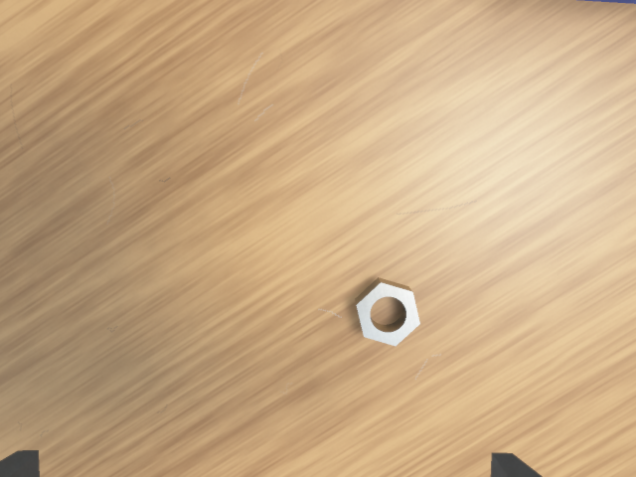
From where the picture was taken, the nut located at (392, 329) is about 205 mm away.
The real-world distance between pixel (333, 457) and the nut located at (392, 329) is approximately 53 mm.
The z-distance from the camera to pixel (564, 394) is 214 mm.
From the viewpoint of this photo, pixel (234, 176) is 207 mm away.
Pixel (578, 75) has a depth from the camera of 202 mm.
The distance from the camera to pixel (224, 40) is 202 mm.
